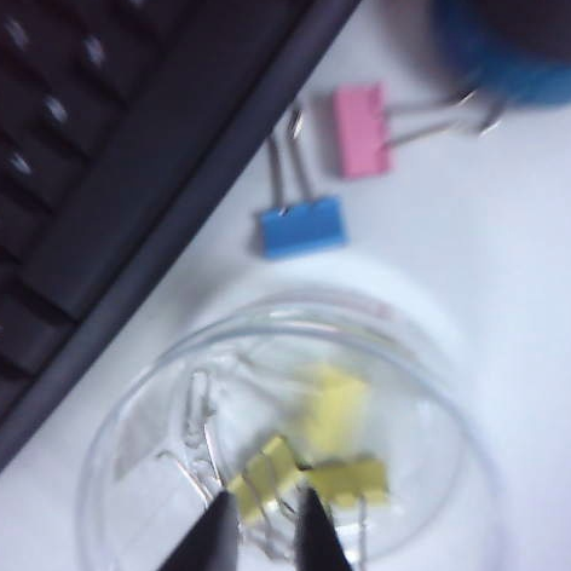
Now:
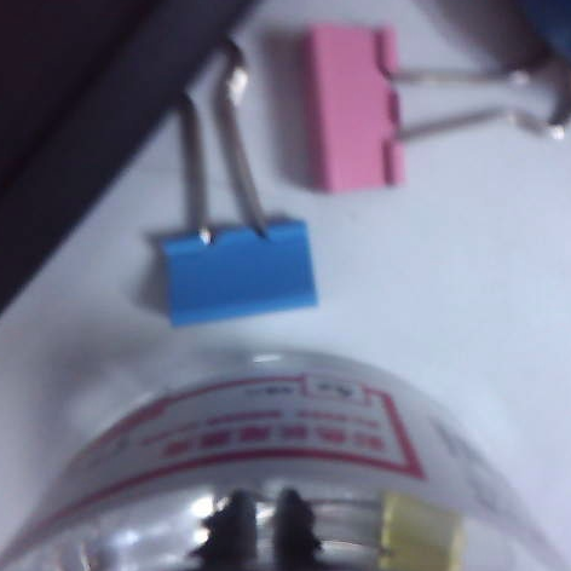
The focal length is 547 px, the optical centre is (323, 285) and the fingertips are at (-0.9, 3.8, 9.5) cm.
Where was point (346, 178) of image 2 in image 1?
[357, 169]
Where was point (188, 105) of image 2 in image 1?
[273, 140]
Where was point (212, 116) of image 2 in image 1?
[285, 145]
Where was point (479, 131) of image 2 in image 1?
[438, 135]
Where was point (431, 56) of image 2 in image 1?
[407, 96]
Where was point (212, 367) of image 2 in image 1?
[288, 282]
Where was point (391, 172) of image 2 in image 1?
[383, 164]
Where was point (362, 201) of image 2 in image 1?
[369, 184]
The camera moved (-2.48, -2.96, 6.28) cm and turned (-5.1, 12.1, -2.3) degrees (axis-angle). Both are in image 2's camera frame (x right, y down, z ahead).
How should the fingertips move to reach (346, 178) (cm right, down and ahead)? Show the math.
Match in image 1: (357, 169)
Lens distortion: small
Without the rotation = (357, 169) rotated by (5.1, -12.1, 2.3) degrees = (246, 115)
Shift in x = 246 − 346 = -100 px
Pixels from centre = 246 − 323 = -77 px
Depth = (focal length × move right − pixels from centre × move ahead) / shift = (547 × (-2.48) − (-77) × 6.28) / (-100) = (-1356.56 − (-483.56)) / (-100) = -873 / (-100) = 8.7 cm
Right of the camera = (x − centre x) × depth / focal length = (346 − 323) × 8.7 / 547 = 0.4 cm
Down from the camera = (y − centre y) × depth / focal length = (178 − 285) × 8.7 / 547 = -1.7 cm
Offset = (right, down, depth) − fingertips = (0.4, -1.7, 8.7) − (-0.9, 3.8, 9.5) = (1.3, -5.5, -0.8) cm
Between the fingers? no
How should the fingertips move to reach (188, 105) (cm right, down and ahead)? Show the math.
Match in image 1: (273, 140)
Lens distortion: small
Without the rotation = (273, 140) rotated by (5.1, -12.1, 2.3) degrees = (156, 74)
Shift in x = 156 − 188 = -32 px
Pixels from centre = 156 − 323 = -167 px
Depth = (focal length × move right − pixels from centre × move ahead) / shift = (547 × (-2.48) − (-167) × 6.28) / (-32) = (-1356.56 − (-1048.76)) / (-32) = -307.8 / (-32) = 9.6 cm
Right of the camera = (x − centre x) × depth / focal length = (188 − 323) × 9.6 / 547 = -2.4 cm
Down from the camera = (y − centre y) × depth / focal length = (105 − 285) × 9.6 / 547 = -3.2 cm
Offset = (right, down, depth) − fingertips = (-2.4, -3.2, 9.6) − (-0.9, 3.8, 9.5) = (-1.5, -7.0, 0.1) cm
Between the fingers? no
